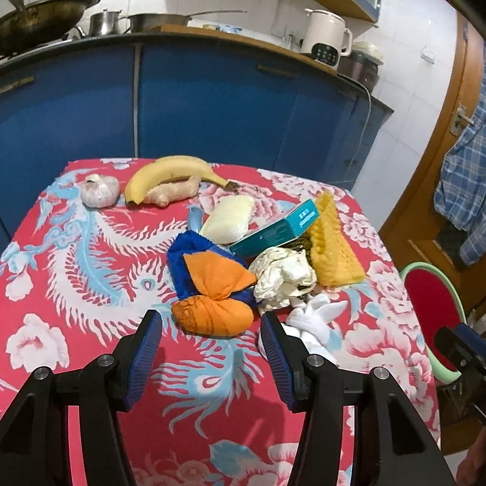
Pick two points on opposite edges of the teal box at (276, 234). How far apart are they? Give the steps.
True span ~ 1.9 cm
Edge pixels: (270, 224), (282, 244)
Apparent span = sqrt((282 - 270)**2 + (244 - 224)**2) = 23 px
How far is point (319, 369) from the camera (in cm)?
6.8
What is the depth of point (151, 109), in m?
0.421
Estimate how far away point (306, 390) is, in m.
0.063
